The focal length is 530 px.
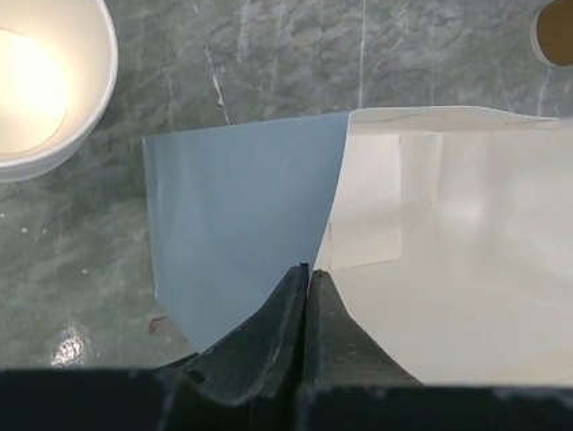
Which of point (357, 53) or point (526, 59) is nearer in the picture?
point (357, 53)

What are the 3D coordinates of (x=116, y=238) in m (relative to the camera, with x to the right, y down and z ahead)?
(-0.115, 0.016, 0.371)

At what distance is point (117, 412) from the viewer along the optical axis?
0.109 feet

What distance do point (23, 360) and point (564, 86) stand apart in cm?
55.5

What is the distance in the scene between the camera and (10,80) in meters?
0.269

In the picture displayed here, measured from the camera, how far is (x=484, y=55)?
0.500 m

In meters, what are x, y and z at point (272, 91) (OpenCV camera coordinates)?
(-0.010, -0.096, 0.415)

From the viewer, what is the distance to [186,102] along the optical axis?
390 mm

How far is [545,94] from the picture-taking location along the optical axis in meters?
0.533

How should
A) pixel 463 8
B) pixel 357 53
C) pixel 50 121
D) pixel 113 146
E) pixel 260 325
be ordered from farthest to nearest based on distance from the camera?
pixel 463 8
pixel 357 53
pixel 113 146
pixel 50 121
pixel 260 325

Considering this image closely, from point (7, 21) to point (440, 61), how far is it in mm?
354

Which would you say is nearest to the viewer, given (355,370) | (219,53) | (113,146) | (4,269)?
(355,370)

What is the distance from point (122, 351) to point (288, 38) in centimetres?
26.3

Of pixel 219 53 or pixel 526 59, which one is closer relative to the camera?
pixel 219 53

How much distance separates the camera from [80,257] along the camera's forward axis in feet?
1.187

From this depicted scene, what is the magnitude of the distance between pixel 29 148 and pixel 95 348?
0.503ft

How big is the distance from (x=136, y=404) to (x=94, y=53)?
0.218 m

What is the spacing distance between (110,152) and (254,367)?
0.317m

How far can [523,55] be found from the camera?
0.521 metres

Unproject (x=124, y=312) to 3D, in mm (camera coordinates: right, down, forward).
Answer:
(-110, 66, 372)

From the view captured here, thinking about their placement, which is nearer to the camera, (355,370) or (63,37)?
(355,370)

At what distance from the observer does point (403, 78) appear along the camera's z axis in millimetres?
463

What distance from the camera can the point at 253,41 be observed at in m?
0.409
